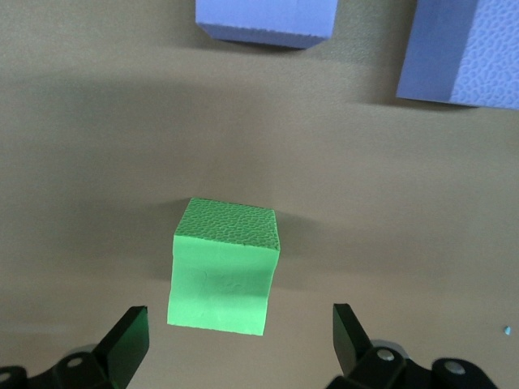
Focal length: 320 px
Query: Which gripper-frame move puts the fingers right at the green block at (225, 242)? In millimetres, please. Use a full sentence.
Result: My fingers reach the green block at (225, 242) once I move 9 mm to the left, 33 mm up and 13 mm forward.
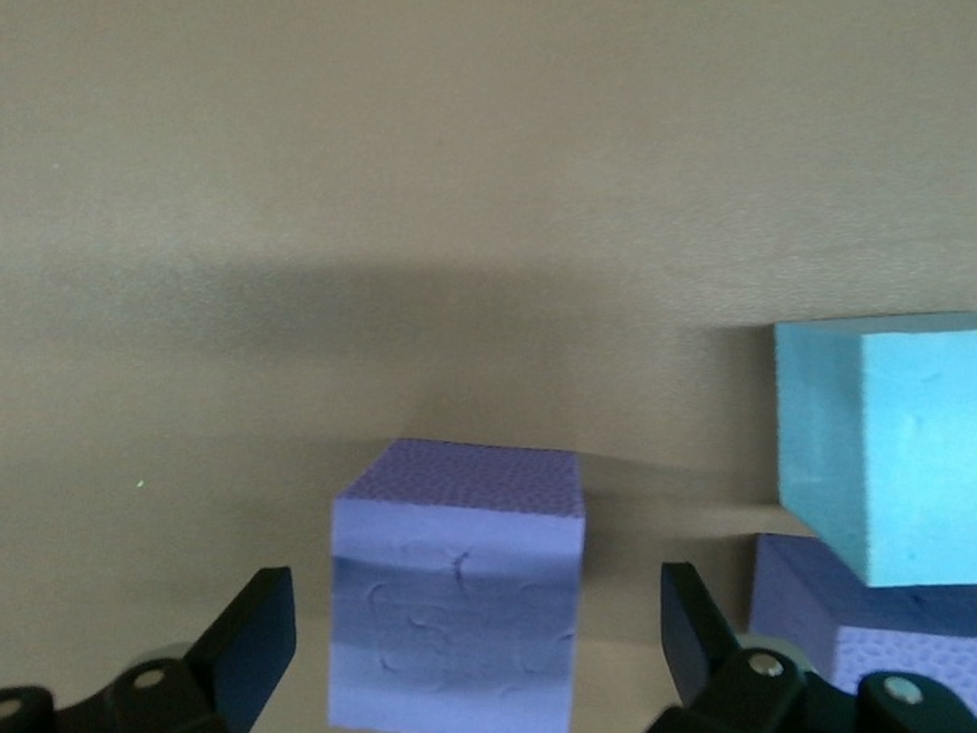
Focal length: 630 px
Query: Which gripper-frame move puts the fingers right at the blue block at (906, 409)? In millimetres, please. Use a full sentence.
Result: My fingers reach the blue block at (906, 409) once I move 99 mm to the right, 48 mm up and 18 mm back.
